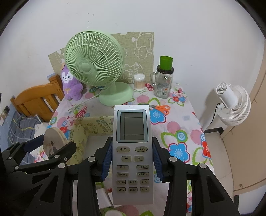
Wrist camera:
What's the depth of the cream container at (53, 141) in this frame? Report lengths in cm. approximately 13 centimeters
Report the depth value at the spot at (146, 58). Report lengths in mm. approximately 453 millimeters
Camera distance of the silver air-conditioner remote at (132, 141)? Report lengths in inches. approximately 4 inches
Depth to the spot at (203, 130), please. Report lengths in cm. approximately 67 centimeters
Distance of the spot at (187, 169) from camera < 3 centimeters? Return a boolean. false
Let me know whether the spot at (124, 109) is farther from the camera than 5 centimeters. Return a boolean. true
